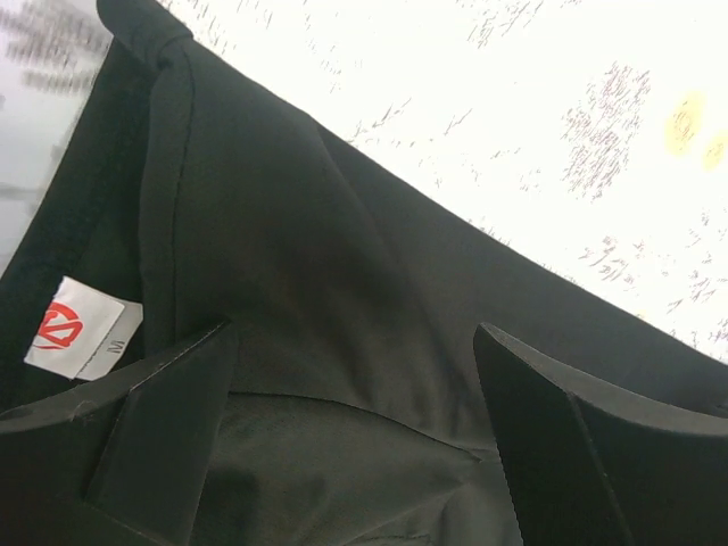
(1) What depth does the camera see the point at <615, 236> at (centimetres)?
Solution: About 23.3 centimetres
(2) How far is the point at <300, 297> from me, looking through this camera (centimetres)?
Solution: About 15.4 centimetres
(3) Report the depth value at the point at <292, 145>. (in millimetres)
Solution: About 133 millimetres
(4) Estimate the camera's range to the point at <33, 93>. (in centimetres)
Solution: About 10.4 centimetres
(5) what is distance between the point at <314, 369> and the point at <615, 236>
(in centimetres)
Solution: About 17.4 centimetres
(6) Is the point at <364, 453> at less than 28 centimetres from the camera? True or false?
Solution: True
